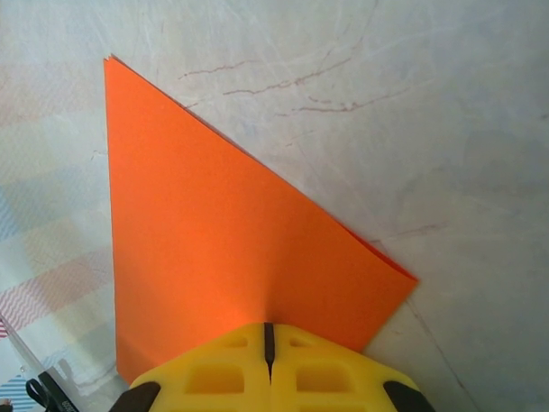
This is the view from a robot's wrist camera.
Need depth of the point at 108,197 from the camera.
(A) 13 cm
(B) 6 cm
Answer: A
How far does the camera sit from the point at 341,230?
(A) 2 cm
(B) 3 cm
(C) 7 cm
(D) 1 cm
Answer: C
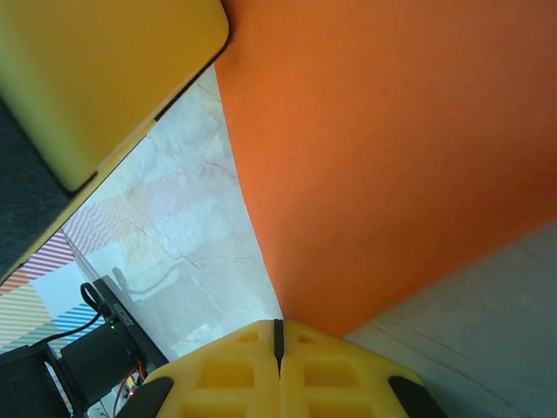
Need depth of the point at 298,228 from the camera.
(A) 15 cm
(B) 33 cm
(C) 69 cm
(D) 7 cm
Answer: D
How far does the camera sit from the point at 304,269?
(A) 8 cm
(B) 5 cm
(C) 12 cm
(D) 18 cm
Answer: A
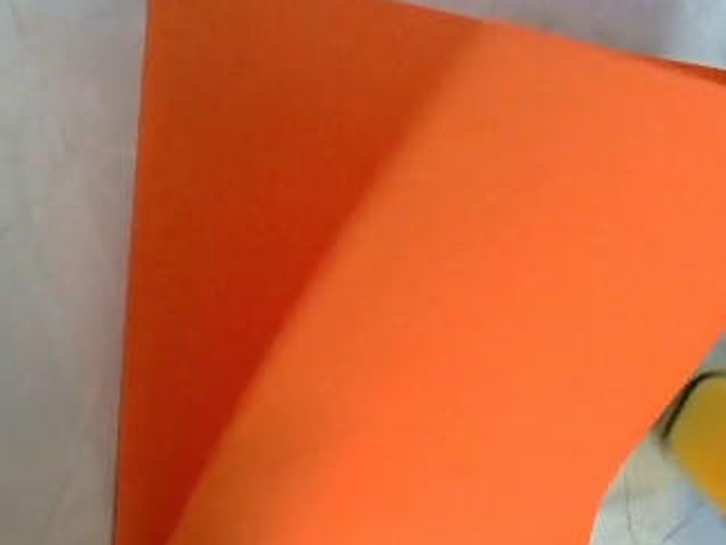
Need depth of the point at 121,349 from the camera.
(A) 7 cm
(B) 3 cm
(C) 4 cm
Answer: A
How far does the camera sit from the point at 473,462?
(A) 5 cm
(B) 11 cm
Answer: B
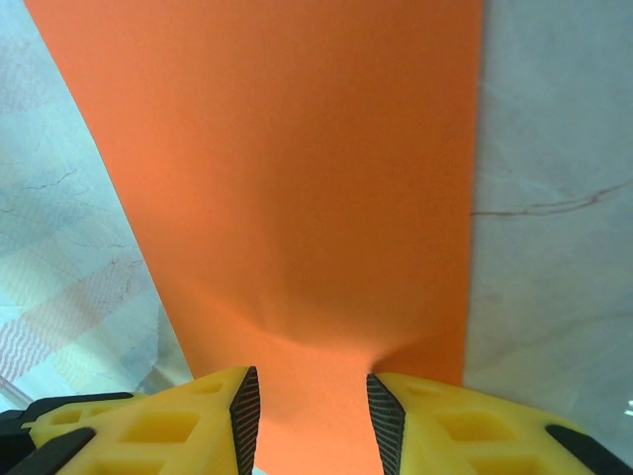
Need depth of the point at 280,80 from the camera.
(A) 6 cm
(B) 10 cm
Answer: A
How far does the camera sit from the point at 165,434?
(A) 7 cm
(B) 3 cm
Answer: A
